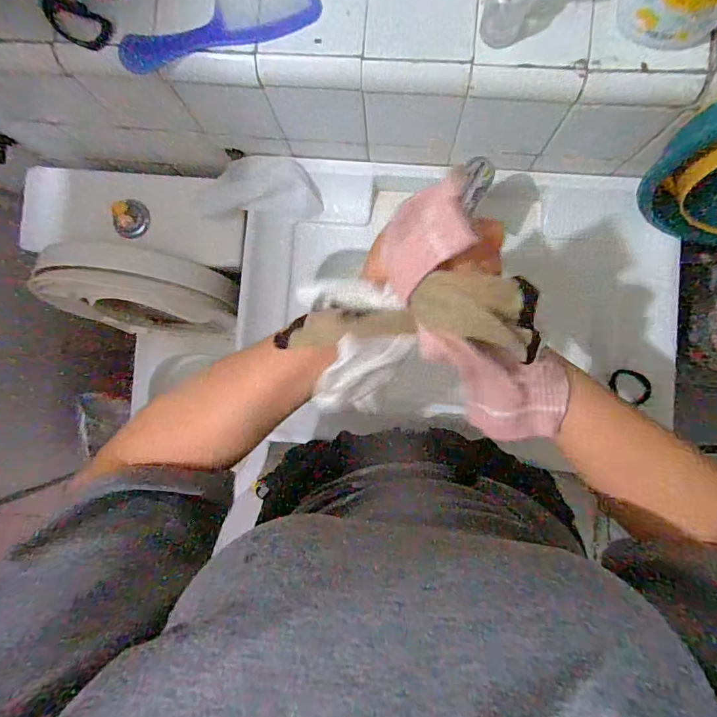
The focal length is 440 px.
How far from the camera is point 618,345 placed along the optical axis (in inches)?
23.64

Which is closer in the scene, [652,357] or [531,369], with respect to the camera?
[531,369]

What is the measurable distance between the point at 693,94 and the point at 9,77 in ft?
2.460

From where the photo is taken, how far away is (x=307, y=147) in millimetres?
589

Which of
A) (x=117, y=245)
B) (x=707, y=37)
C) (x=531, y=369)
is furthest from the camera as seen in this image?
(x=117, y=245)

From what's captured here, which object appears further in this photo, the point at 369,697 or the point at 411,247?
the point at 411,247

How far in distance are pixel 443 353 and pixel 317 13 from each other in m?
0.382

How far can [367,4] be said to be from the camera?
0.413 metres

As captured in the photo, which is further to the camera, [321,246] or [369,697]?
[321,246]

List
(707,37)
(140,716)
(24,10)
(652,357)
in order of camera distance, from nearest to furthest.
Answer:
(140,716) → (707,37) → (24,10) → (652,357)

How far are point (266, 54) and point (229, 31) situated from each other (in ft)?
0.141

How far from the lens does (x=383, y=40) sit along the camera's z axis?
1.368 feet

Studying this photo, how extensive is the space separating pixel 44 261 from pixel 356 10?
56.6cm

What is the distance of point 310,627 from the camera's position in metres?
0.190

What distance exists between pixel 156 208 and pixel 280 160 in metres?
0.211

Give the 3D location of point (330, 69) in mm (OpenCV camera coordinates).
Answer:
(-28, -295, 430)

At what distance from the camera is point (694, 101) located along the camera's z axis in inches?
16.14

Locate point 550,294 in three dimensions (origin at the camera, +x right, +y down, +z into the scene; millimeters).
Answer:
(281, -97, 632)

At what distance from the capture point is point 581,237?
595 millimetres

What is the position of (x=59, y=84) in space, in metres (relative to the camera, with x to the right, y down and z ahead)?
(-0.365, -0.338, 0.524)

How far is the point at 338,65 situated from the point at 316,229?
237 millimetres

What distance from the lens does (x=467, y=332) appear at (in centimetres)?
26.5

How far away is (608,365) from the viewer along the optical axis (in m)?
0.608
